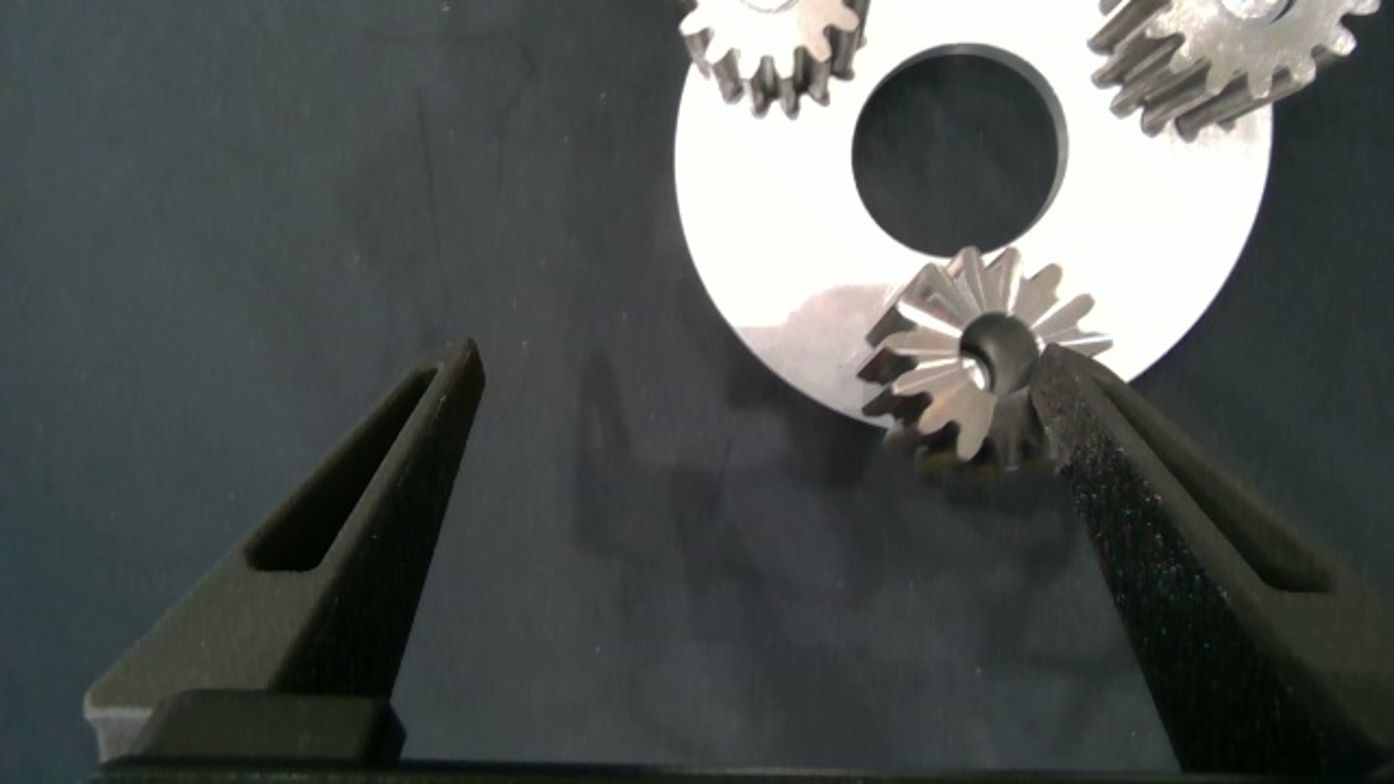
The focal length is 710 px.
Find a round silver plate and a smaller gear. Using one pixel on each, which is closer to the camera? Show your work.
Round silver plate: pixel (1144, 221), depth ~ 16.1 cm
Smaller gear: pixel (970, 325), depth ~ 13.4 cm
Compare the depths: 13.4 < 16.1
Answer: smaller gear
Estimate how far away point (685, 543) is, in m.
0.198
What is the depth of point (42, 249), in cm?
21.7
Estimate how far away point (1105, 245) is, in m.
0.163
